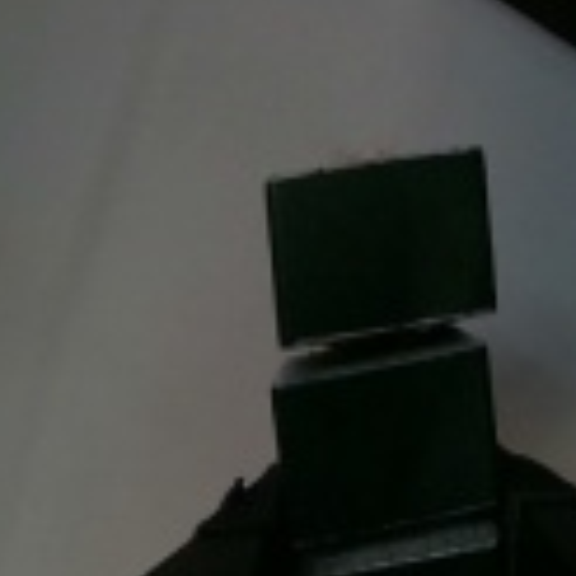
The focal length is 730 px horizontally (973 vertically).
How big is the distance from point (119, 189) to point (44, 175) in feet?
0.11

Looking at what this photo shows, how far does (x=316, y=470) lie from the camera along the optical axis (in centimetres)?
10.5

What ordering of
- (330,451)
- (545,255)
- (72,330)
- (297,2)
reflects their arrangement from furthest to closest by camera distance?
(72,330), (297,2), (545,255), (330,451)

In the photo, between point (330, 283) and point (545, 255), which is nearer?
point (330, 283)

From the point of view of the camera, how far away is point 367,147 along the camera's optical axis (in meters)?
0.24

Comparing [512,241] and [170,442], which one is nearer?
[512,241]

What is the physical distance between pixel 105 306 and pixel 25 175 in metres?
0.05

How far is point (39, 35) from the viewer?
288 millimetres

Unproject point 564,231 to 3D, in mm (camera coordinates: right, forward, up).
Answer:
(82, 214, 13)

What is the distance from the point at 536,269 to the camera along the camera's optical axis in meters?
0.22

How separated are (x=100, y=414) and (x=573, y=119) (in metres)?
0.18

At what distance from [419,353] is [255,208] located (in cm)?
15.4

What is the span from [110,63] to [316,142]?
0.08m

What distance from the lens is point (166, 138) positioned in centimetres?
26.7

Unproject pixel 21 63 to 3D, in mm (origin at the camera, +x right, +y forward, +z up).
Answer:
(-99, 292, 62)

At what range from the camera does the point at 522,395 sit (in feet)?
0.72

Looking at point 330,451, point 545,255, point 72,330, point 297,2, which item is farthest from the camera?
point 72,330

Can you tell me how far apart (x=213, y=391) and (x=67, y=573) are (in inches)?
3.37

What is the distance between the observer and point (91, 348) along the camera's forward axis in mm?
281

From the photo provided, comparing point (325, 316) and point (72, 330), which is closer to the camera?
point (325, 316)

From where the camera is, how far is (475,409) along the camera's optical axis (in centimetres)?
10.3

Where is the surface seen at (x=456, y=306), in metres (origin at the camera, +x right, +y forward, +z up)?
(0.025, 0.109, -0.002)

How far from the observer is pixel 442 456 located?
0.340 ft
